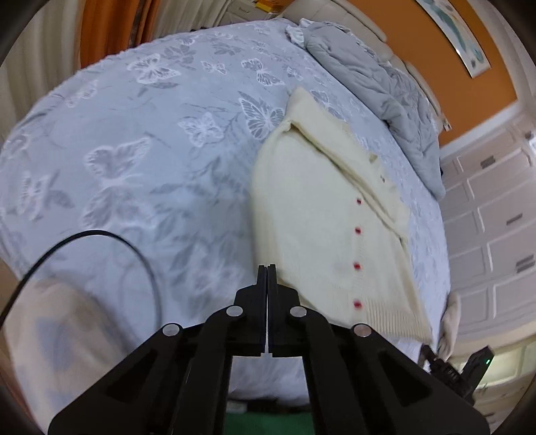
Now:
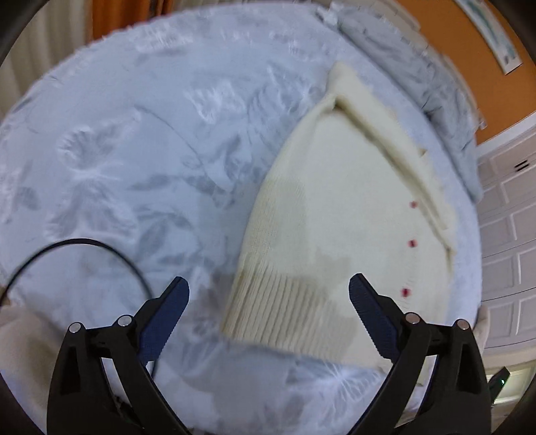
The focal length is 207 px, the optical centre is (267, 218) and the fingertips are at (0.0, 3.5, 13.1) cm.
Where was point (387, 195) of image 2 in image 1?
[333, 195]
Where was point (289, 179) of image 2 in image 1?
[255, 187]
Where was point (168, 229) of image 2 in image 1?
[176, 219]
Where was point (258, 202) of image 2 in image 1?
[235, 204]
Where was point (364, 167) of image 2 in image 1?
[313, 175]
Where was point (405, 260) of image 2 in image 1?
[353, 244]
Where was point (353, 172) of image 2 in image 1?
[303, 179]
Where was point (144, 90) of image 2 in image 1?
[148, 119]
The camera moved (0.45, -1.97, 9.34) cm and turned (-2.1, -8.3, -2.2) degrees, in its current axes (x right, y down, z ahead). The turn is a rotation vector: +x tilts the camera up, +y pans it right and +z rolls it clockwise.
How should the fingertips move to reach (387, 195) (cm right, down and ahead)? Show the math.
Match in image 1: (333, 195)
Lens distortion: too large to triangulate
Depth by eye ≈ 27.4 cm
Right of the camera ≈ 18.2 cm
Down from the camera ≈ -3.6 cm
From the fingertips = (right, down, depth) - fingertips = (18.2, -3.6, 27.4) - (0.0, 3.5, 13.1) = (18.2, -7.1, 14.3) cm
Would closing now pinch that exact spot? no
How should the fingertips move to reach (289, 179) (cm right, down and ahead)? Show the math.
Match in image 1: (255, 187)
Lens distortion: small
Without the rotation = (255, 187) rotated by (2.1, 8.3, 2.2) degrees = (286, 179)
Shift in x = 286 - 289 = -3 px, too small to triangulate
Depth by eye ≈ 18.7 cm
Right of the camera ≈ 2.0 cm
Down from the camera ≈ -3.7 cm
From the fingertips = (right, down, depth) - fingertips = (2.0, -3.7, 18.7) - (0.0, 3.5, 13.1) = (2.0, -7.2, 5.6) cm
Would closing now pinch that exact spot? no
